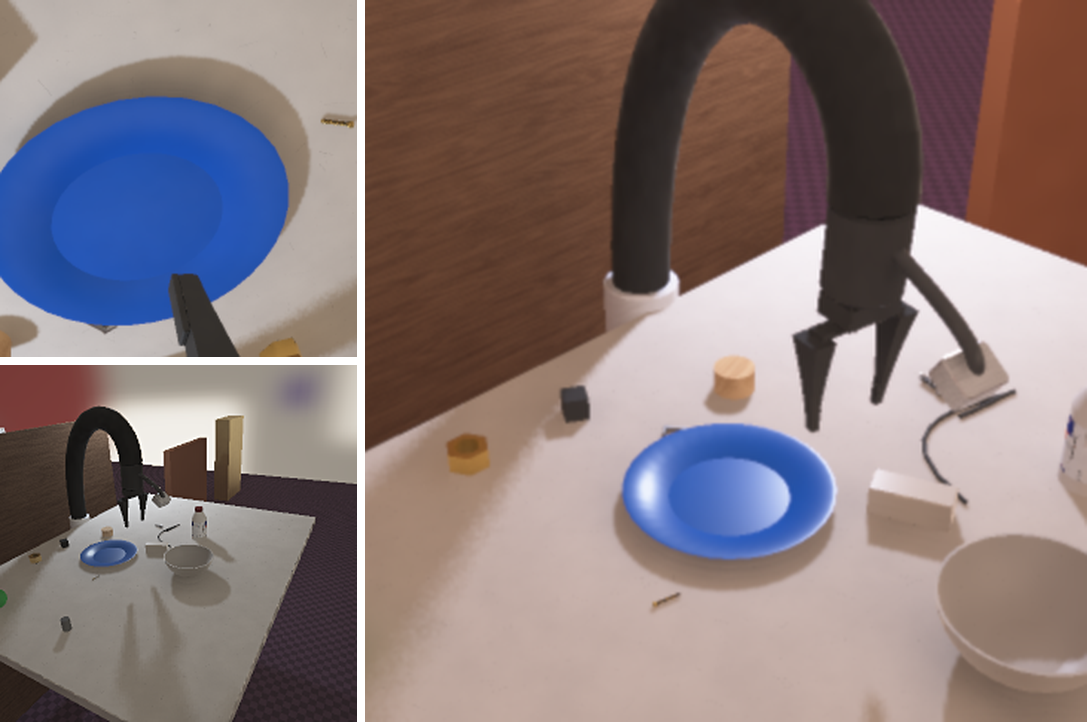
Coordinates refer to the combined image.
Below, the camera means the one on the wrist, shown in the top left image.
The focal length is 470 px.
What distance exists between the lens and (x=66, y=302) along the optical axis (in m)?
0.329

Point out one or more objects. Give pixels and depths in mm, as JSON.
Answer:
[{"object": "plate", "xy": [134, 208], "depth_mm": 296}, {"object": "nut", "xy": [280, 353], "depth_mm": 445}, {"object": "bolt", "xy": [339, 123], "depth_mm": 292}]

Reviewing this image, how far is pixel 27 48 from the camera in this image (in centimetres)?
21.9

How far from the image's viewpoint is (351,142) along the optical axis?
0.309 meters

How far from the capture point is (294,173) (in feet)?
1.031

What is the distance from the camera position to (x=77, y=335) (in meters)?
0.380

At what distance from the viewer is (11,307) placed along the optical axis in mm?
341
